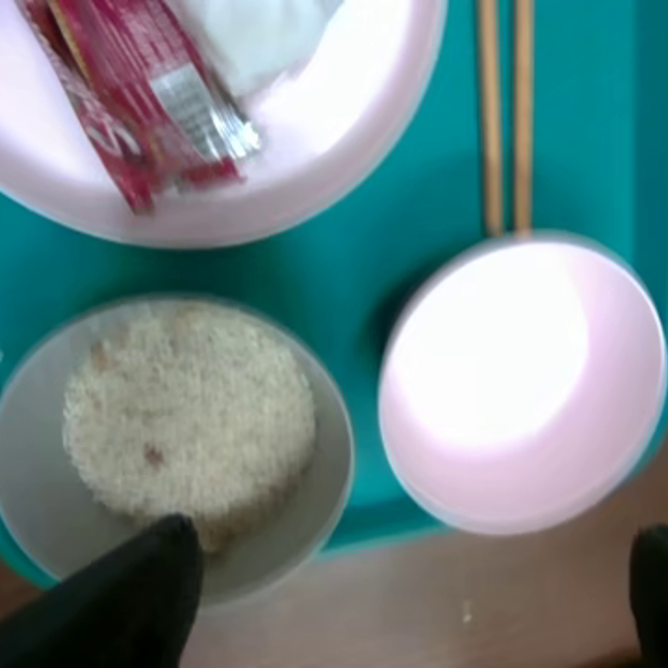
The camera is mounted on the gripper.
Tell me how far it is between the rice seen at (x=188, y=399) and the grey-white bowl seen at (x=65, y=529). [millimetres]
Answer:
63 millimetres.
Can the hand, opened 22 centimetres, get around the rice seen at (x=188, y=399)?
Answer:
Yes.
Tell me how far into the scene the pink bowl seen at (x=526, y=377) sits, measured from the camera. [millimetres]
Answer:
276 millimetres.
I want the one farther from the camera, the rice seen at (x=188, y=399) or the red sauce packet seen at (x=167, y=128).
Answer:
The rice.
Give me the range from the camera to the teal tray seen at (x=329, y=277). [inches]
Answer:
9.9 inches.
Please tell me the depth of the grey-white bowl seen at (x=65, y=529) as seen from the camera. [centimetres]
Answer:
22.0 centimetres.
